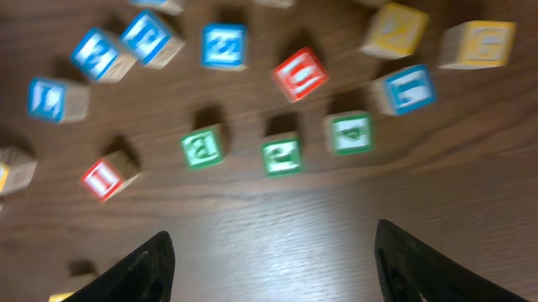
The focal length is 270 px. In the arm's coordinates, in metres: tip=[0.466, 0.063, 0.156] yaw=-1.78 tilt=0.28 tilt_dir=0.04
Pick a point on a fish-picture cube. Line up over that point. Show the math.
Fish-picture cube: at (150, 40)
Going straight down, the gripper lands at: (278, 167)
Gap right in the picture ~ -0.100 m
Gap up in the picture ~ 0.100 m
Picture right, in the arm's axes = (cos(yaw), sin(yaw)) = (cos(-1.78), sin(-1.78)) = (-0.208, -0.978)
Picture up, in the arm's axes = (-sin(yaw), cos(yaw)) = (0.978, -0.208)
Move = gap right * picture right + gap up * picture up = -0.100 * (-0.208, -0.978) + 0.100 * (0.978, -0.208) = (0.119, 0.077) m
Target = tip + move = (0.466, 0.063) + (0.119, 0.077) = (0.585, 0.140) m
Distance to move = sqrt(0.119**2 + 0.077**2) = 0.142 m
Lined up before the move (within 0.02 m)? 0.142 >= 0.02, so no
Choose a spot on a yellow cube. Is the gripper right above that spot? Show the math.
Yellow cube: at (477, 41)
Going straight down, the gripper lands at: (278, 167)
Gap right in the picture ~ 0.143 m
Gap up in the picture ~ 0.097 m
Picture right, in the arm's axes = (cos(yaw), sin(yaw)) = (cos(-1.78), sin(-1.78)) = (-0.208, -0.978)
Picture up, in the arm's axes = (-sin(yaw), cos(yaw)) = (0.978, -0.208)
Move = gap right * picture right + gap up * picture up = 0.143 * (-0.208, -0.978) + 0.097 * (0.978, -0.208) = (0.065, -0.160) m
Target = tip + move = (0.466, 0.063) + (0.065, -0.160) = (0.531, -0.097) m
Distance to move = sqrt(0.065**2 + (-0.160)**2) = 0.173 m
Lined up (within 0.02 m)? 0.173 >= 0.02, so no
